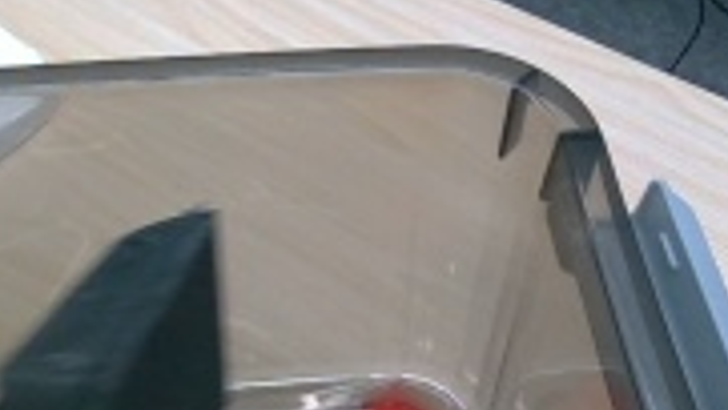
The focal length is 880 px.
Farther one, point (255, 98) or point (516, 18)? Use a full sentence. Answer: Between point (255, 98) and point (516, 18), the one lying at greater depth is point (516, 18).
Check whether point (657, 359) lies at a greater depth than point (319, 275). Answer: No
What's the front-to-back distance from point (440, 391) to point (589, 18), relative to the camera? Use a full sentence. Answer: Seen from the camera, point (589, 18) lies further off than point (440, 391) by about 116.9 cm.
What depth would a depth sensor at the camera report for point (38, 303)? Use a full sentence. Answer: The camera depth at point (38, 303) is 27.1 cm.
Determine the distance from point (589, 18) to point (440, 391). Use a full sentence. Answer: Between point (589, 18) and point (440, 391), the distance is 128.1 cm.
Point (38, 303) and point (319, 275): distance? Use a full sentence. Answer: The vector from point (38, 303) to point (319, 275) has a length of 8.6 cm.
